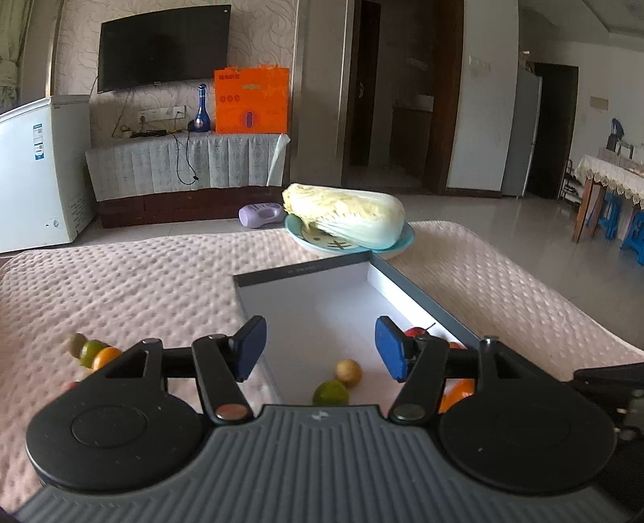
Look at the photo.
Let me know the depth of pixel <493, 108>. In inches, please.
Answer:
Approximately 88.5 inches.
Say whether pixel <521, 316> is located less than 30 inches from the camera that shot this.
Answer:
yep
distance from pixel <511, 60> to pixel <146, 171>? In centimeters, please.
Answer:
approx 321.3 centimeters
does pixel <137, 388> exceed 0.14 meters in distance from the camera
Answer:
nope
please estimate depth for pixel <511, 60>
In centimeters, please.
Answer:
Depth: 201.8 centimeters.
